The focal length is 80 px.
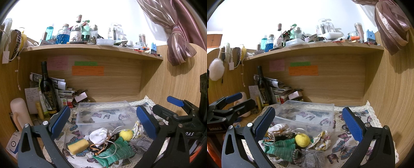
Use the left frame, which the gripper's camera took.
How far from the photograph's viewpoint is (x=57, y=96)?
1.157 ft

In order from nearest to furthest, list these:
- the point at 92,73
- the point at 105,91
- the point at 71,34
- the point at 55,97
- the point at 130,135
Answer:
the point at 130,135 < the point at 71,34 < the point at 55,97 < the point at 92,73 < the point at 105,91

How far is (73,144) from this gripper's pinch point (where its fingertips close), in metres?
0.18

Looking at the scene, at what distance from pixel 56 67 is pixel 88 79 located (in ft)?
0.75

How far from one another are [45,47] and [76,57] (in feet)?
0.81

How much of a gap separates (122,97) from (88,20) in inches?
23.54

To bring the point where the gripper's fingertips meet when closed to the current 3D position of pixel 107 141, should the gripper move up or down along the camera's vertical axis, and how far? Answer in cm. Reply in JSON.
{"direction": "down", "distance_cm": 13.7}

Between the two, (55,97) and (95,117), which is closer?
(55,97)

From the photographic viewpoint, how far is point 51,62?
0.42 metres

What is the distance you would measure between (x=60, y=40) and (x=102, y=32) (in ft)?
1.04

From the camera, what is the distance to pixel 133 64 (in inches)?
22.18

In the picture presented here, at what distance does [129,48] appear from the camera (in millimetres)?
309

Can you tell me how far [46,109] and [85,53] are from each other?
1.193ft

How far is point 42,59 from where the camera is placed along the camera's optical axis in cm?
39.3

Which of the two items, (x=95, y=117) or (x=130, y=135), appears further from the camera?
(x=95, y=117)

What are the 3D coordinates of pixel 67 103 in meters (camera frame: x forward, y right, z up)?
(0.397, -0.197, -0.109)

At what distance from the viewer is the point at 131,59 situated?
0.55m

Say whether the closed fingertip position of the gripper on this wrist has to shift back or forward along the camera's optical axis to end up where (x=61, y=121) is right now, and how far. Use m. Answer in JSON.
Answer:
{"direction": "back", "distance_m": 0.059}

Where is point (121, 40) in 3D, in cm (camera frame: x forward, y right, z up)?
(28.9, 7.6, 17.8)

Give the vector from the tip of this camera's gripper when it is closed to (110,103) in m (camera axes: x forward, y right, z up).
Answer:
(0.289, 0.037, -0.070)

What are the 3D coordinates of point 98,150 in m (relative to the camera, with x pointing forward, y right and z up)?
(0.170, -0.013, -0.198)

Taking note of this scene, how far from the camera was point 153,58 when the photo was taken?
1.242 feet

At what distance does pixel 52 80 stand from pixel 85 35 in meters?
0.27

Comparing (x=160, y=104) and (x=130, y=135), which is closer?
(x=130, y=135)

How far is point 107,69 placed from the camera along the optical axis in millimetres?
528

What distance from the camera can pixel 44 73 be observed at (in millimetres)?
275

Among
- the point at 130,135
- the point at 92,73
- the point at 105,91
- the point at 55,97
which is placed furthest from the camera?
the point at 105,91
